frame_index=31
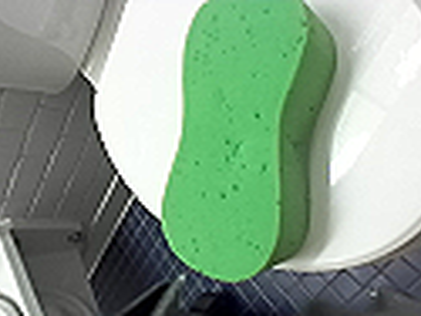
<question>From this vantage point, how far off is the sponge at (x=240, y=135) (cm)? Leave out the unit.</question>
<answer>22.5</answer>
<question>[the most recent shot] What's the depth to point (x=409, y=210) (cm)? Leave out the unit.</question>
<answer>20.1</answer>
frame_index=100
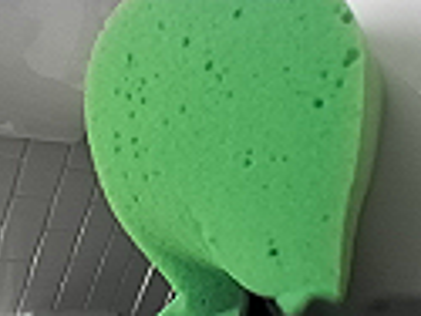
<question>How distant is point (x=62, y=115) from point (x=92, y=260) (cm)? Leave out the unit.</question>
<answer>48.2</answer>
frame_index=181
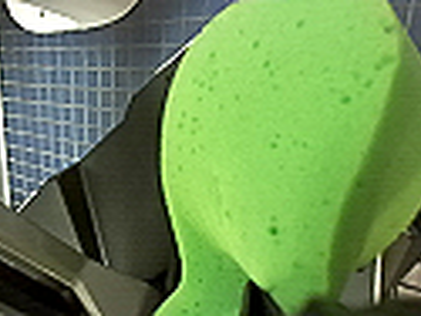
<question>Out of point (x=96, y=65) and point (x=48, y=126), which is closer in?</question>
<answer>point (x=96, y=65)</answer>
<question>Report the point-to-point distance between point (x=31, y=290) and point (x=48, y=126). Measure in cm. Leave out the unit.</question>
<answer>78.2</answer>
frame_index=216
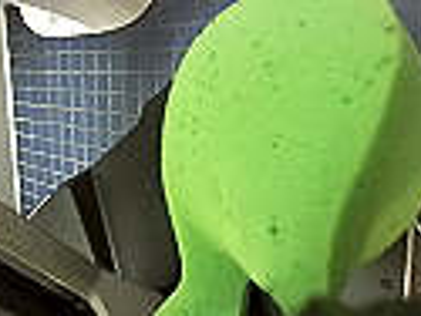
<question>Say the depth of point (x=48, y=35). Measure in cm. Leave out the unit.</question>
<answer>87.4</answer>
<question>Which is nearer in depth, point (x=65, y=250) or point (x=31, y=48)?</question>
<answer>point (x=65, y=250)</answer>
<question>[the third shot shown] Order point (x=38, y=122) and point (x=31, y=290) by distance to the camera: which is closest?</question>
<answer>point (x=31, y=290)</answer>
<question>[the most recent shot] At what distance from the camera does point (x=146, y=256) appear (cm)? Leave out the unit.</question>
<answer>46.1</answer>
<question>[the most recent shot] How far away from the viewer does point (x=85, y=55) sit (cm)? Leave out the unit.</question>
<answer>82.8</answer>
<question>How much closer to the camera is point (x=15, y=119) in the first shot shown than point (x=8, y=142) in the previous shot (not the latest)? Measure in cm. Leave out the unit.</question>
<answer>33.0</answer>
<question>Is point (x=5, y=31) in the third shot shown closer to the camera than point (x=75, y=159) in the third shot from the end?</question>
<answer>no</answer>
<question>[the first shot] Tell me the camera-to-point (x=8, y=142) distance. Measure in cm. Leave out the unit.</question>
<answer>75.8</answer>
